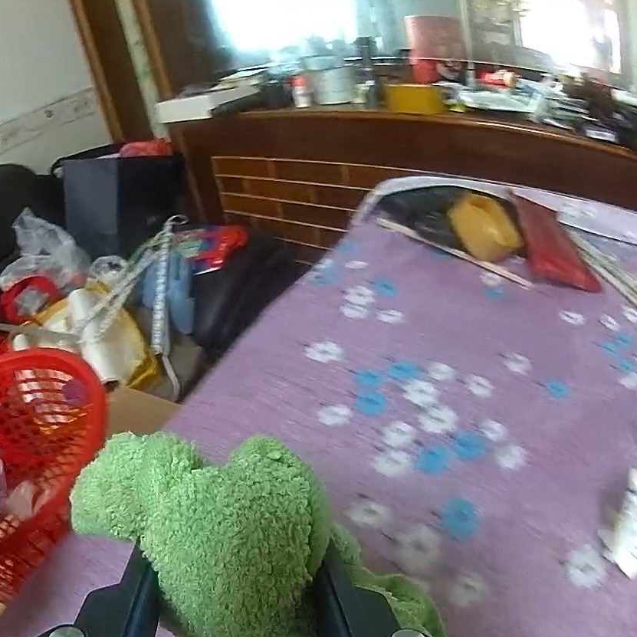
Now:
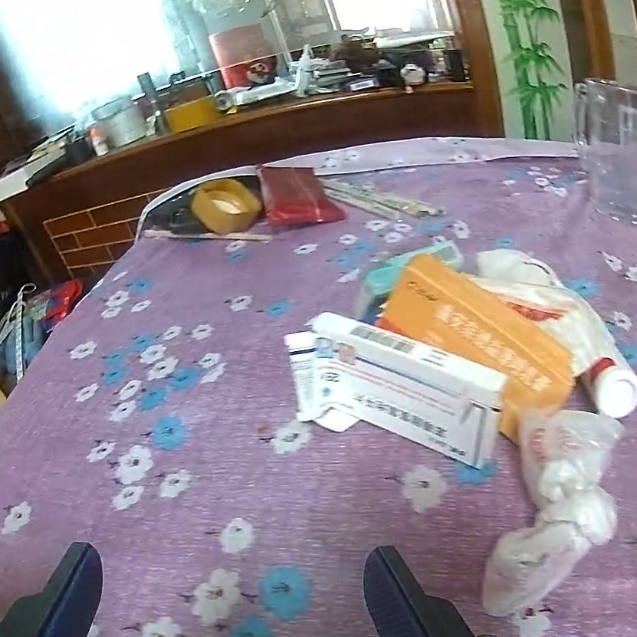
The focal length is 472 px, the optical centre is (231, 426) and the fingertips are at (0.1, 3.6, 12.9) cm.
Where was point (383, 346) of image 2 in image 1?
out of view
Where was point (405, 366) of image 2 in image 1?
out of view
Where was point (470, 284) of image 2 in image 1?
out of view
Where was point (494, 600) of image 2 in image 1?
out of view
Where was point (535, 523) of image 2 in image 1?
out of view
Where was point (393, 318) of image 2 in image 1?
out of view
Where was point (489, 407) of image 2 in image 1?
out of view
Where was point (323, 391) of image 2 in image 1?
[631, 532]
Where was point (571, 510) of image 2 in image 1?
out of view
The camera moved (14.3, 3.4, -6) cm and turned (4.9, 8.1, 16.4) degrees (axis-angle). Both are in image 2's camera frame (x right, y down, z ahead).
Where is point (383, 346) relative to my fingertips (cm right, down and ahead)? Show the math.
Same point in image 1: out of view, so can't triangulate
Depth by eye ~ 22.4 cm
Right of the camera ~ 7.6 cm
Down from the camera ~ -4.0 cm
Offset = (right, down, depth) - fingertips = (7.6, -4.0, 22.4) - (0.1, 3.6, 12.9) = (7.5, -7.6, 9.5) cm
If I closed now, would that point be between the fingertips? no
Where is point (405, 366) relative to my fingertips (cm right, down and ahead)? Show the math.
Same point in image 1: out of view, so can't triangulate
Depth by eye ~ 21.8 cm
Right of the camera ~ 8.5 cm
Down from the camera ~ -2.9 cm
Offset = (right, down, depth) - fingertips = (8.5, -2.9, 21.8) - (0.1, 3.6, 12.9) = (8.4, -6.5, 8.9) cm
If I closed now, would that point be between the fingertips? no
